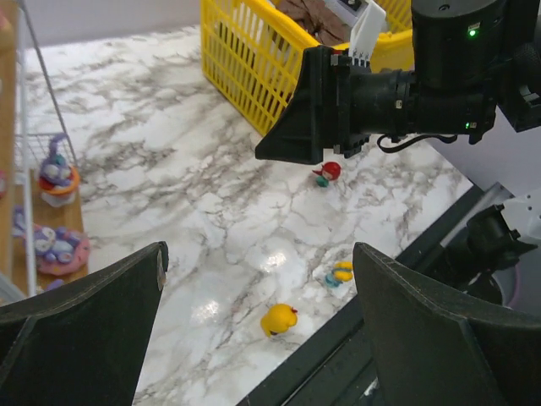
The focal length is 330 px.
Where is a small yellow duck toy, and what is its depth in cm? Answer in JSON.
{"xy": [281, 317], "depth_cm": 41.8}
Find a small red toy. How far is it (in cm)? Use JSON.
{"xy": [331, 171], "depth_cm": 59.4}
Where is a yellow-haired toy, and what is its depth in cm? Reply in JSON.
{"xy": [341, 274], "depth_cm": 48.5}
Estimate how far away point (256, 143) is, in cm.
64.4
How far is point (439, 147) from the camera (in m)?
0.834
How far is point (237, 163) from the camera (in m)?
0.602
